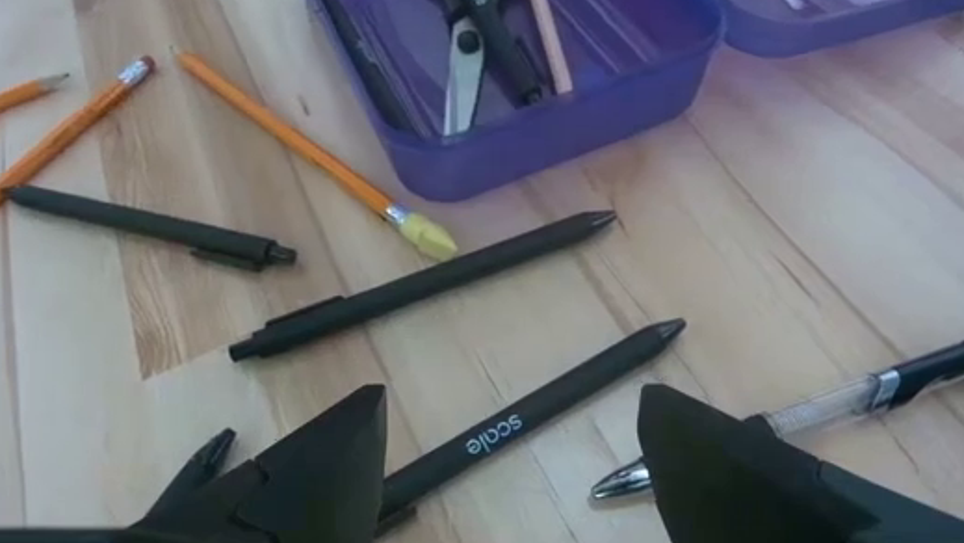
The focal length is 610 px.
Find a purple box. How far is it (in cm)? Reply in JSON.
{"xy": [647, 17], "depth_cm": 26.7}
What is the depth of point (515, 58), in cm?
26.2
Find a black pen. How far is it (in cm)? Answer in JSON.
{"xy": [337, 315], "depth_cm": 20.9}
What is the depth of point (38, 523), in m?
0.189
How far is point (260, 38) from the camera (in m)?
0.307
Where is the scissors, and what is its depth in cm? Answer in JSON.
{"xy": [478, 36], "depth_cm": 27.6}
